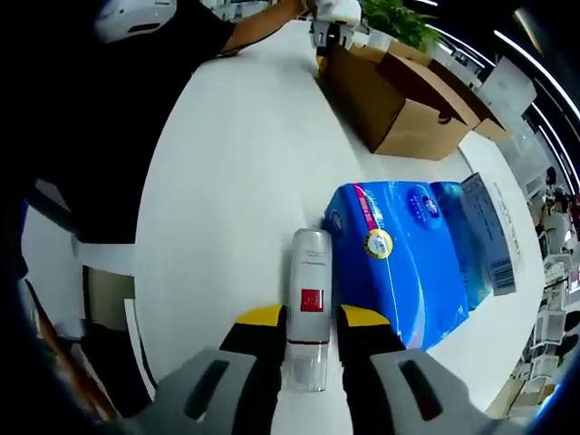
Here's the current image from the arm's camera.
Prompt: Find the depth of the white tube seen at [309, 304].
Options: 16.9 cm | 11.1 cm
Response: 11.1 cm

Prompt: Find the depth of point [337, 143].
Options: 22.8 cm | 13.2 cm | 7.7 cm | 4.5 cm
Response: 22.8 cm

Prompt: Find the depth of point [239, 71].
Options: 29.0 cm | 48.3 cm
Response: 29.0 cm

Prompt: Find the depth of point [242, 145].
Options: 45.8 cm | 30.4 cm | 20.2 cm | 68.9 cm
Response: 20.2 cm

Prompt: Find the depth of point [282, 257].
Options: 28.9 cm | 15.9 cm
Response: 15.9 cm

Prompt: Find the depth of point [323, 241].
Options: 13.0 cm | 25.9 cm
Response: 13.0 cm

